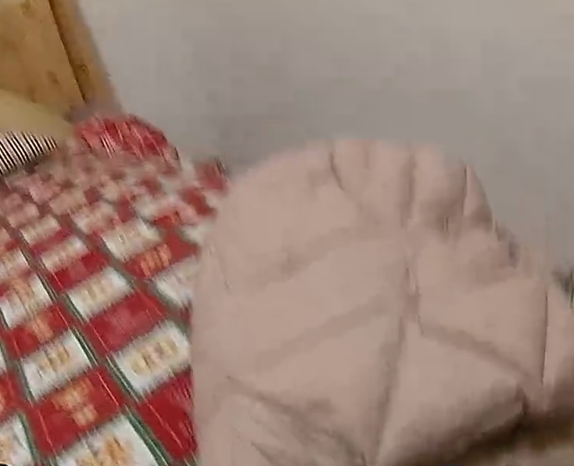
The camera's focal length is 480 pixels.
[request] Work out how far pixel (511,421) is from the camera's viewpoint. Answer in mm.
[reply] 228 mm
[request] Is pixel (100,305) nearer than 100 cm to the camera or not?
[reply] yes
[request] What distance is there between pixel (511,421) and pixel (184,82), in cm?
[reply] 200.7 cm
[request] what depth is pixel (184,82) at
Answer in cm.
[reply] 199.8 cm
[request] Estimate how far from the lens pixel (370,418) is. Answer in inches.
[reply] 9.2 in
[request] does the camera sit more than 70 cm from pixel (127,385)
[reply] no
